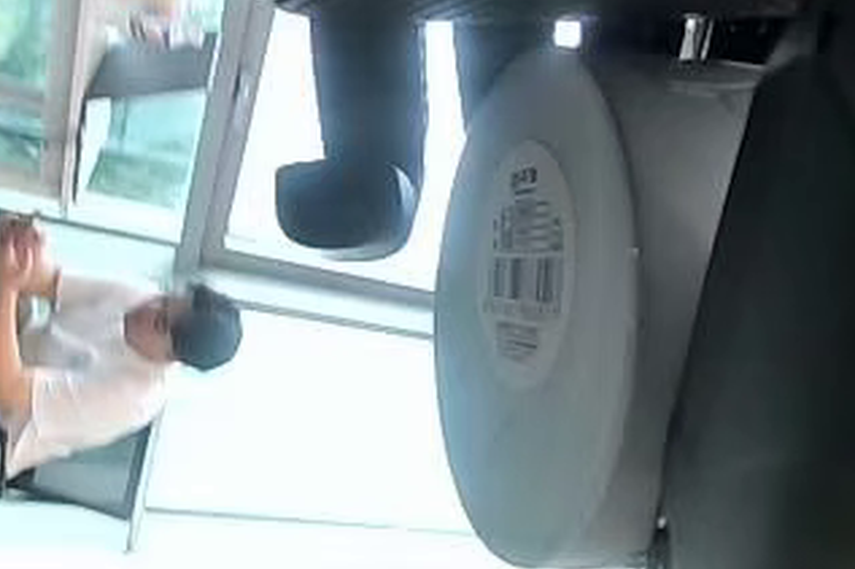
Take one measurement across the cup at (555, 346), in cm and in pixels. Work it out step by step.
Actual size ≈ 6.0 cm
Edge pixels: (506, 559), (623, 55)
Size in pixels = √((623 − 506)² + (559 − 55)²) = 517 px
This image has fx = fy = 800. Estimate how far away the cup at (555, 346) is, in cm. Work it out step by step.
Depth = focal length × actual size / size in pixels = 800 × 6.0 / 517 = 9.3 cm
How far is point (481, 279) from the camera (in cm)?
10.4
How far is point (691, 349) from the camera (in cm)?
7.2
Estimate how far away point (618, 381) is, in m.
0.077
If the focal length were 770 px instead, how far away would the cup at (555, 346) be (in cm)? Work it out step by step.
Depth = focal length × actual size / size in pixels = 770 × 6.0 / 517 = 8.9 cm
